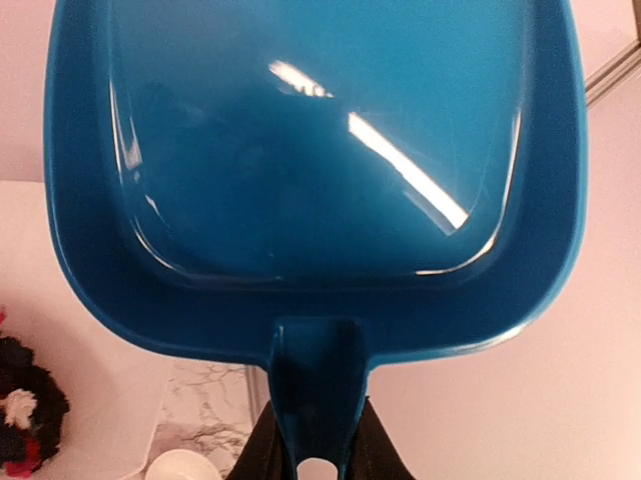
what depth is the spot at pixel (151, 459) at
37.8 cm.

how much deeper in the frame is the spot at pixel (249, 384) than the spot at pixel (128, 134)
53.4 cm.

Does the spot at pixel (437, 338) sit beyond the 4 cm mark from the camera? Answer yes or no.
Yes.

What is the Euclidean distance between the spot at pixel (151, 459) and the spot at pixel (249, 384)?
25.6 cm.

